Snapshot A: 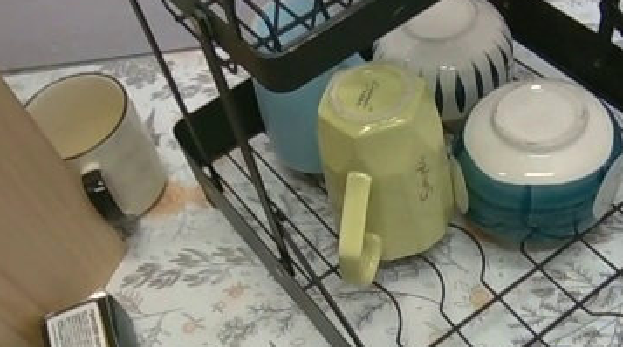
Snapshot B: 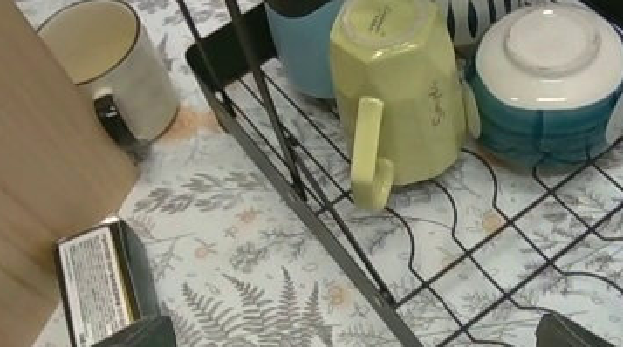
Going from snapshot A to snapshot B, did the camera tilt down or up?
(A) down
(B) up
A
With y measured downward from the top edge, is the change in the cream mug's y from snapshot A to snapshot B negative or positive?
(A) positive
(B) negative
B
